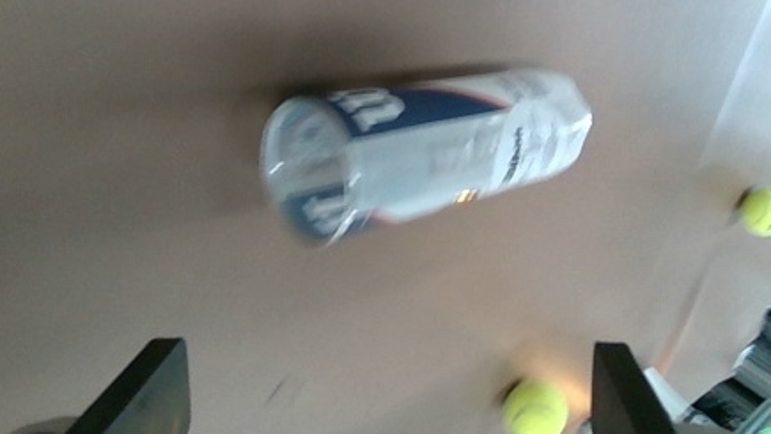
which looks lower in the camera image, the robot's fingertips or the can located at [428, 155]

the robot's fingertips

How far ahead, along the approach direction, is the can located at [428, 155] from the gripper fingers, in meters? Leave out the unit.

0.192

